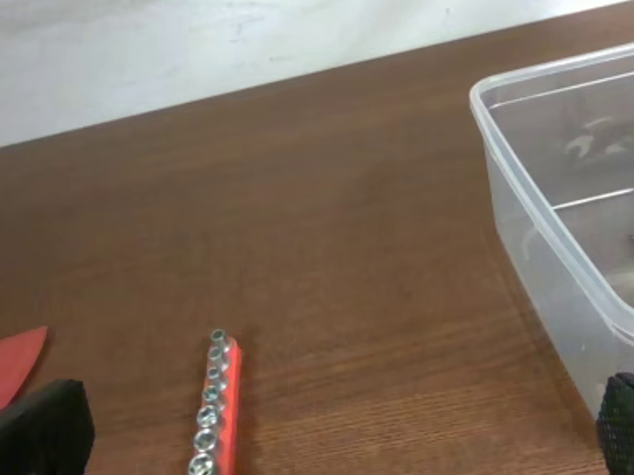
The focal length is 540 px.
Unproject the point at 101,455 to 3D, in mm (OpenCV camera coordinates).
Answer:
(-111, 113, 289)

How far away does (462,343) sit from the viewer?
28.5cm

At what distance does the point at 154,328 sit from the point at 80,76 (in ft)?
1.22

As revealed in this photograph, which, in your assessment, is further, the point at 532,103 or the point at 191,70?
the point at 191,70

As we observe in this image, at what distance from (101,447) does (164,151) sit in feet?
1.03

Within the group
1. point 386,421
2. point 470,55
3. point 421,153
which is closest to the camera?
point 386,421

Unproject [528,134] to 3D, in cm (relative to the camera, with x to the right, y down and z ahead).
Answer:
(12.4, -6.0, 30.5)

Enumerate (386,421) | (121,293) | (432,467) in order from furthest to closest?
(121,293)
(386,421)
(432,467)

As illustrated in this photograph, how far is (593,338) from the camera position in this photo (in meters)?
0.19

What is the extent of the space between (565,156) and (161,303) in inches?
10.85

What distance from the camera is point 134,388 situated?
1.045 feet

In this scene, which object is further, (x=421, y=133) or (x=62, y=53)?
(x=62, y=53)

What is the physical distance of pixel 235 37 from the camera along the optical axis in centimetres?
57.3

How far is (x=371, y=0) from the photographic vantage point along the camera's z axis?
55.3 centimetres

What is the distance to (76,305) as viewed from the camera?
1.272 ft

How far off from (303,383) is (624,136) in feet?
0.78

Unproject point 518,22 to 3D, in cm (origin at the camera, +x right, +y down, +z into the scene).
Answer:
(22.3, -23.8, 56.9)

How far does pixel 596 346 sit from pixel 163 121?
507mm

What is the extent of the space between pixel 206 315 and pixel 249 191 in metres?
0.13

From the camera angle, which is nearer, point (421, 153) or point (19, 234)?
point (421, 153)

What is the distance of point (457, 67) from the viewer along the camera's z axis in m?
0.53

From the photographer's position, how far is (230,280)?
0.37m

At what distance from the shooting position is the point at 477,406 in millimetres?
257
